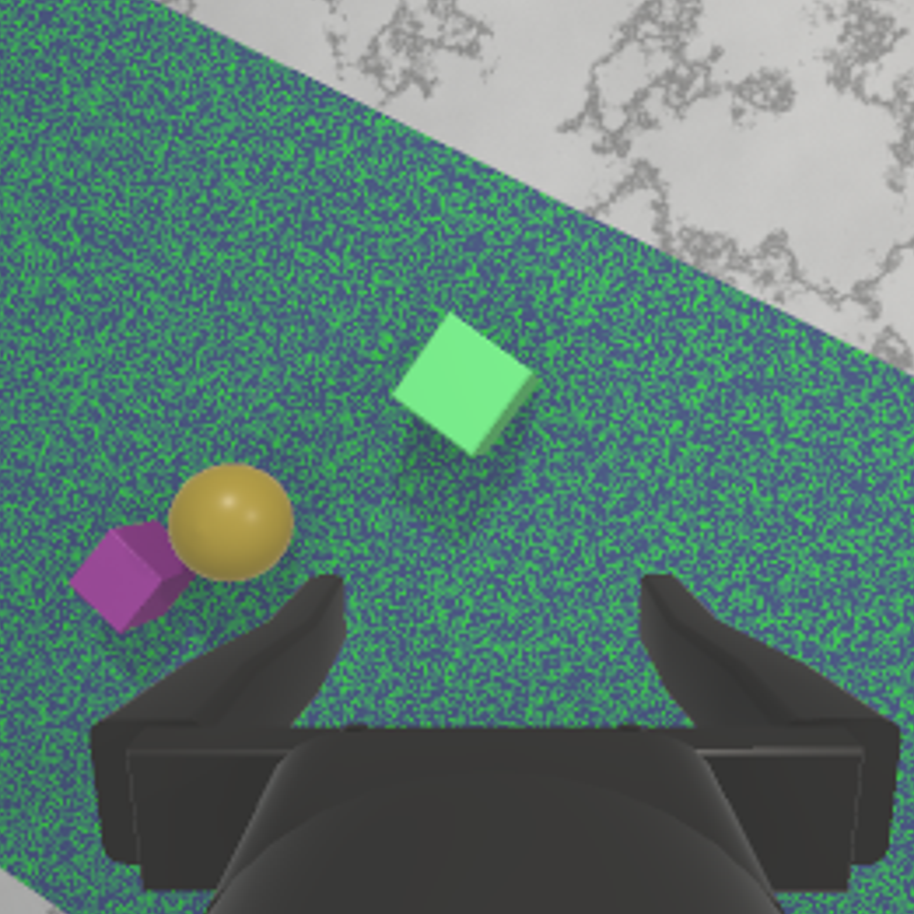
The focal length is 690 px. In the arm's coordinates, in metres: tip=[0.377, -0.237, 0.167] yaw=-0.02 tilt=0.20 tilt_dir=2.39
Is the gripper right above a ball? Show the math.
Ball: pixel (229, 523)
Going straight down, the gripper lands at: (532, 539)
Offset right in the picture ≈ -0.098 m
Offset up in the picture ≈ 0.009 m
Picture right, in the arm's axes = (cos(yaw), sin(yaw)) = (cos(-0.02), sin(-0.02)) = (1.000, -0.020)
Picture up, in the arm's axes = (-sin(yaw), cos(yaw)) = (0.020, 1.000)
Move = offset right · picture right + offset up · picture up = -0.098 · (1.000, -0.020) + 0.009 · (0.020, 1.000) = (-0.098, 0.011) m
Target = tip + move = (0.377, -0.237) + (-0.098, 0.011) = (0.279, -0.226) m
Distance to move = √((-0.098)² + 0.011²) = 0.099 m
Lined up (within 0.02 m)? 0.099 ≥ 0.02, so no
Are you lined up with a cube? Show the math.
Cube: pixel (464, 386)
Going straight down, the gripper lands at: (532, 539)
Offset right in the picture ≈ -0.019 m
Offset up in the picture ≈ 0.055 m
Picture right, in the arm's axes = (cos(yaw), sin(yaw)) = (cos(-0.02), sin(-0.02)) = (1.000, -0.020)
Picture up, in the arm's axes = (-sin(yaw), cos(yaw)) = (0.020, 1.000)
Move = offset right · picture right + offset up · picture up = -0.019 · (1.000, -0.020) + 0.055 · (0.020, 1.000) = (-0.018, 0.055) m
Target = tip + move = (0.377, -0.237) + (-0.018, 0.055) = (0.359, -0.182) m
Distance to move = √((-0.018)² + 0.055²) = 0.058 m
Lined up (within 0.02 m)? 0.058 ≥ 0.02, so no
